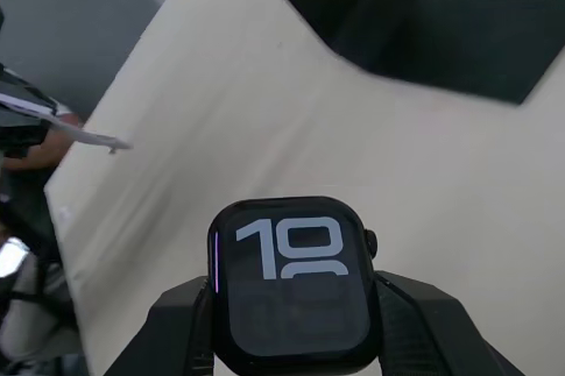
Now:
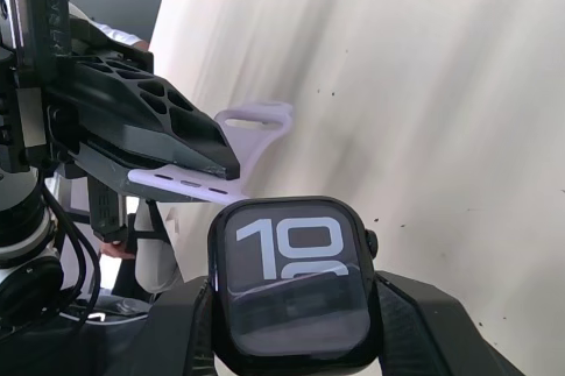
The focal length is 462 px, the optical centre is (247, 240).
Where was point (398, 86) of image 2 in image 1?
hidden
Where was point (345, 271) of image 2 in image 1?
moved
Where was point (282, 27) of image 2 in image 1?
[209, 144]
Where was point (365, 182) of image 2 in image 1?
hidden
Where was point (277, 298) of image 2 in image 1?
moved
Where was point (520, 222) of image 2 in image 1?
hidden
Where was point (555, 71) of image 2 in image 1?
[369, 216]
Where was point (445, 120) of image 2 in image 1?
hidden
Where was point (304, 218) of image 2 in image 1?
moved
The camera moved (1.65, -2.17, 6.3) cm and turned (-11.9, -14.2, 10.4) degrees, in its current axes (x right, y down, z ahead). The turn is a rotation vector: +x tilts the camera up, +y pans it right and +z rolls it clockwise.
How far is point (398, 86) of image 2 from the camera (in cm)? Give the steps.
Same point in image 1: hidden, so can't triangulate
Estimated depth ~ 17.7 cm
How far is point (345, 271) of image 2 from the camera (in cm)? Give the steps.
Same point in image 1: it moved, so can't triangulate
Estimated depth ~ 9.5 cm
